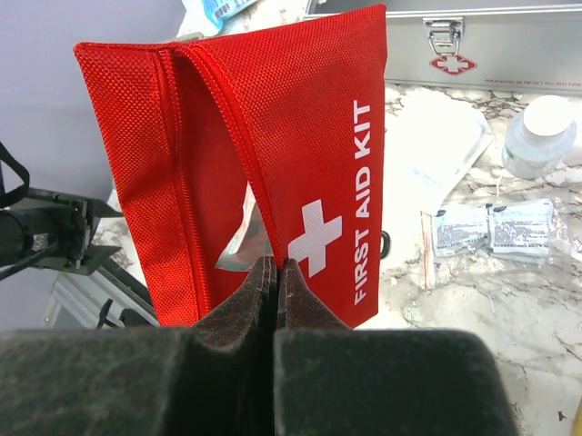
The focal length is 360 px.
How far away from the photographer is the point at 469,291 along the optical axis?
0.336 m

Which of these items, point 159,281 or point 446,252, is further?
point 446,252

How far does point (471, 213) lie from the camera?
1.105ft

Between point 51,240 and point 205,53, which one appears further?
point 51,240

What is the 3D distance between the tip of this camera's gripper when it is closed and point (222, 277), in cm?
3.5

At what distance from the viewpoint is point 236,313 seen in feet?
0.283

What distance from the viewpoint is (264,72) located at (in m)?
0.115

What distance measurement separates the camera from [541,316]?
12.08 inches

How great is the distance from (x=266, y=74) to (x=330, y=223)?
71 millimetres

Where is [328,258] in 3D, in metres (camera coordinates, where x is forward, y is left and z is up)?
(0.168, -0.016, -0.018)

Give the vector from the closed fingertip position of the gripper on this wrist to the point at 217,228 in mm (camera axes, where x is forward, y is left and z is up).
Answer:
(12, 29, 16)

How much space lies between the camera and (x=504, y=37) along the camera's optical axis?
27.0 cm

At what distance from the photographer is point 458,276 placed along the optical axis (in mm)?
341

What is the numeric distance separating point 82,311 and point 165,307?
532mm

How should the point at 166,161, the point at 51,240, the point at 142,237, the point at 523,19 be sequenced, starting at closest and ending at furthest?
the point at 166,161 < the point at 142,237 < the point at 523,19 < the point at 51,240

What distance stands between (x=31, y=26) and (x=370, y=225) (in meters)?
0.547

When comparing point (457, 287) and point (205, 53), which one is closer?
point (205, 53)

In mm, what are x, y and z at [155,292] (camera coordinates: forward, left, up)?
(166, 65, -34)

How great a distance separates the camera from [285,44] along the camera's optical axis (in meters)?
0.123

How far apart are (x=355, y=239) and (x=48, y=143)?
0.554 meters

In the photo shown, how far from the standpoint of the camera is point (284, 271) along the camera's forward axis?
124 mm

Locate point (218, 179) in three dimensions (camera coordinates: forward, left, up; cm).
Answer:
(15.2, 3.2, 1.8)

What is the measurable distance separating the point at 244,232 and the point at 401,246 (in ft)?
0.806

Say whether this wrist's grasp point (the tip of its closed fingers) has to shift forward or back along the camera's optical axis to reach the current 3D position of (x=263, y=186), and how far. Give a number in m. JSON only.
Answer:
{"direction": "back", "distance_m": 0.030}

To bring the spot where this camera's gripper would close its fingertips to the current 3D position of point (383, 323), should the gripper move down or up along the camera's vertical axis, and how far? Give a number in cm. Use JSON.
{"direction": "down", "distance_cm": 8.7}

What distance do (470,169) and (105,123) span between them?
33.4 cm

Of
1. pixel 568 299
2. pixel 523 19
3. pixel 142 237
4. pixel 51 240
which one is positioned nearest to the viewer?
pixel 142 237
